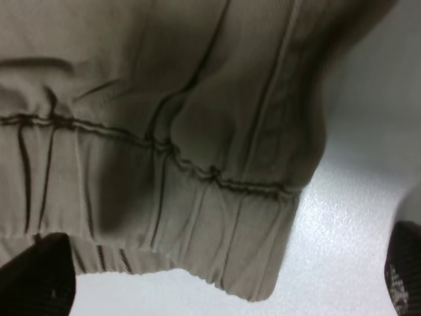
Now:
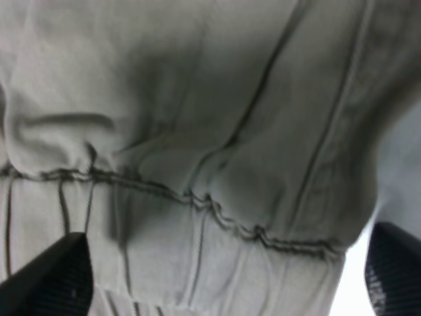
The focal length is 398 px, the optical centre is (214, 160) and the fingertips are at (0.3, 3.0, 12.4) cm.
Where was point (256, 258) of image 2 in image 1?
[212, 198]
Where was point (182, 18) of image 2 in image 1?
out of view
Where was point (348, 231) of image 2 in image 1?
[300, 172]
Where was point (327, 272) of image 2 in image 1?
[280, 212]
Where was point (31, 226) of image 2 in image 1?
out of view
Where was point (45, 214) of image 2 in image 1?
[4, 159]
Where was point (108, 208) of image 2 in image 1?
[69, 154]
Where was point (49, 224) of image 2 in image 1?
[9, 169]
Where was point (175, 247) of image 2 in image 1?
[137, 190]
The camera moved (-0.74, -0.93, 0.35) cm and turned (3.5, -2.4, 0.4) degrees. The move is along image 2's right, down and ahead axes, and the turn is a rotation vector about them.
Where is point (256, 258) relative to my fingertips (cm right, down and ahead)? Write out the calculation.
Match in image 1: (212, 198)
Lens distortion: small
Without the rotation = (212, 198) rotated by (-3.5, 2.4, -0.4) degrees = (229, 223)
Disparity in y = 223 - 258 = -35 px
Pixels from centre = 223 - 160 = 63 px
Depth = (focal length * move down - pixels from centre * move ahead) / disparity = (398 * (-0.93) - 63 * 0.35) / (-35) = (-370.14 - 22.05) / (-35) = -392.19 / (-35) = 11.2 cm
Right of the camera = (x - centre x) * depth / focal length = (256 - 214) * 11.2 / 398 = 1.2 cm
Down from the camera = (y - centre y) * depth / focal length = (258 - 160) * 11.2 / 398 = 2.8 cm
Offset = (right, down, depth) - fingertips = (1.2, 2.8, 11.2) - (0.3, 3.0, 12.4) = (0.9, -0.2, -1.2) cm
Between the fingers? yes
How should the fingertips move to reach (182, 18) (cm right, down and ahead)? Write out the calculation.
Match in image 1: out of view, so can't triangulate
Depth ≈ 11.1 cm
Right of the camera = (x - centre x) * depth / focal length = (182 - 214) * 11.1 / 398 = -0.9 cm
Down from the camera = (y - centre y) * depth / focal length = (18 - 160) * 11.1 / 398 = -4.0 cm
Offset = (right, down, depth) - fingertips = (-0.9, -4.0, 11.1) - (0.3, 3.0, 12.4) = (-1.2, -7.0, -1.3) cm
Between the fingers? no
